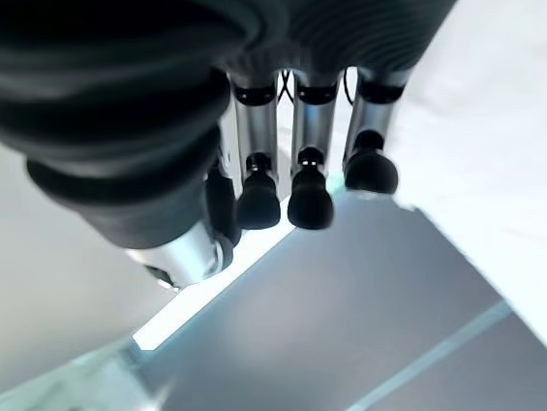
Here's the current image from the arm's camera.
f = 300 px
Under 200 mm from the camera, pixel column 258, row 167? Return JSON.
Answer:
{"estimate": true}
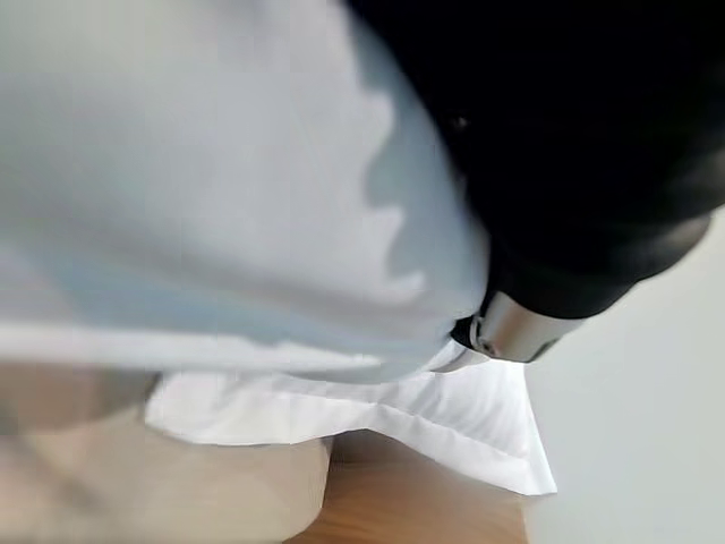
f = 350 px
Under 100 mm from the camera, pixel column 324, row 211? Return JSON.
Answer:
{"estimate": true}
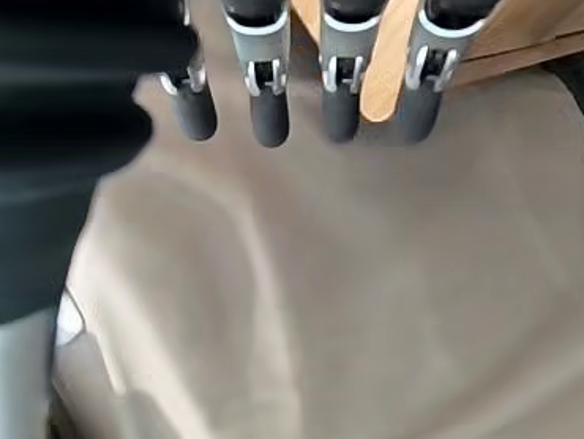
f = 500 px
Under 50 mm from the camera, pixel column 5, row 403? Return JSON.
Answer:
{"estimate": false}
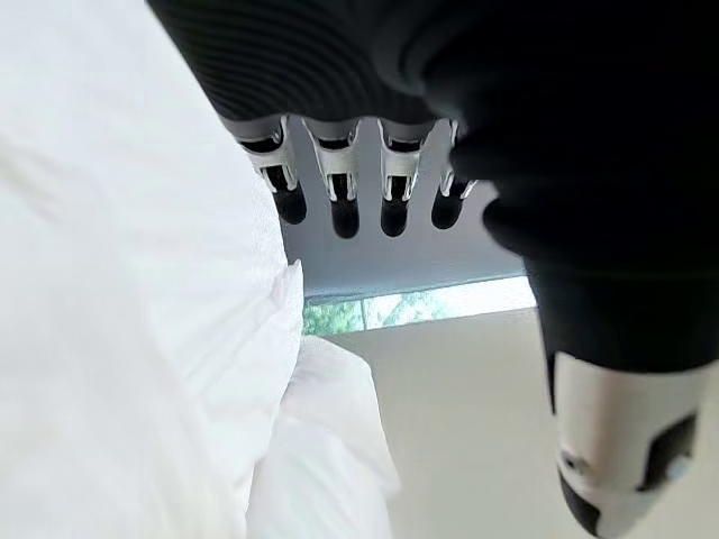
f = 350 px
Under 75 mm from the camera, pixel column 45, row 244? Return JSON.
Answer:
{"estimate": false}
